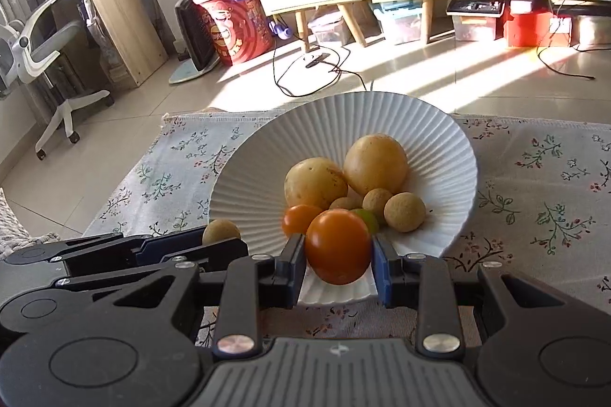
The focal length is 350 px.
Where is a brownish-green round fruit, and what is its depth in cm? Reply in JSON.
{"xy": [376, 161], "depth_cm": 25.5}
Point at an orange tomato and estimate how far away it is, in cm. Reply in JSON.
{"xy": [339, 241], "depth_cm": 13.0}
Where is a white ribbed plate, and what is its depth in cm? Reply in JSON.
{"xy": [323, 127], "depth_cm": 32.7}
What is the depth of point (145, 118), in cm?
130.2
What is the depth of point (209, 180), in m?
0.342
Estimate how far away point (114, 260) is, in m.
0.170
